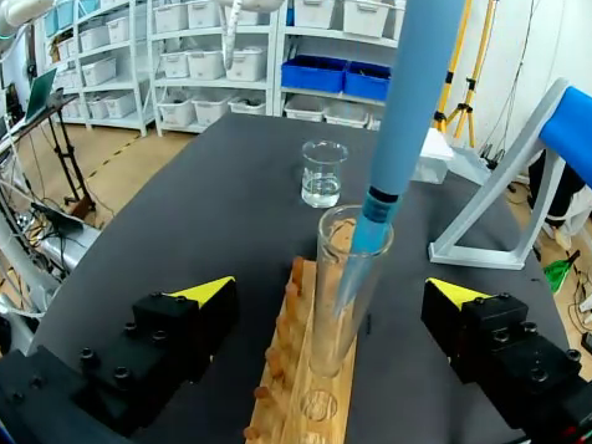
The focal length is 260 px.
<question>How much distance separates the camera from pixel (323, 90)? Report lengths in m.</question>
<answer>1.6 meters, roughly.</answer>
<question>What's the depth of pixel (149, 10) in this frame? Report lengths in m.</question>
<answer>It's 1.4 meters away.</answer>
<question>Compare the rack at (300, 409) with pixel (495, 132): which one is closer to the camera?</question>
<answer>The rack at (300, 409) is closer.</answer>
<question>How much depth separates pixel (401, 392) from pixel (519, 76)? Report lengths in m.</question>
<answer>1.2 meters behind.</answer>
